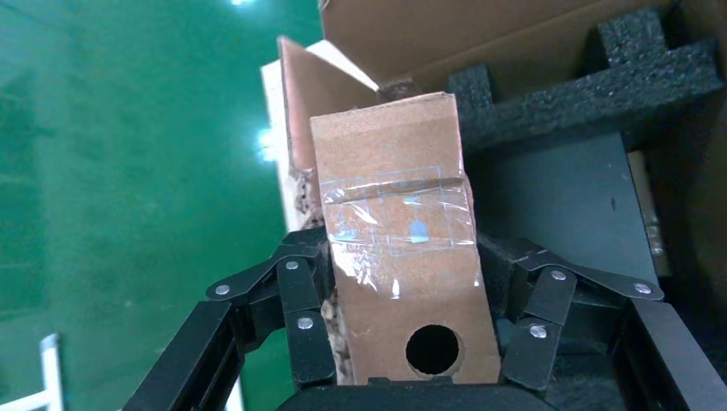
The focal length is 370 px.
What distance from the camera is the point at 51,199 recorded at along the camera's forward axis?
0.543 m

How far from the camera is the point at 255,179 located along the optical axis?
48.5cm

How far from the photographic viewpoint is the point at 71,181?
549 millimetres

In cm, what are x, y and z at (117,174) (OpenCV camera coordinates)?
(-37.1, -5.4, 55.5)

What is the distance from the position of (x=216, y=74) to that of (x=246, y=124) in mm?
86

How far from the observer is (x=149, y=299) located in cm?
52.1

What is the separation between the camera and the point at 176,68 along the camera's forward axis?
1.728 ft

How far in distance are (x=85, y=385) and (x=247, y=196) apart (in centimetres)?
33.6

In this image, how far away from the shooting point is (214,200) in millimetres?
507

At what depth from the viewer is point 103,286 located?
0.519 metres

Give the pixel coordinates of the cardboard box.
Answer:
[398,258]

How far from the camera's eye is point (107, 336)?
19.94 inches

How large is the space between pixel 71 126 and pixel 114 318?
0.992ft

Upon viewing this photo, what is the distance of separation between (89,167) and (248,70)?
0.294 metres

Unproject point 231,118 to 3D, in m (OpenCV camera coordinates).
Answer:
(-0.177, -0.122, 0.496)
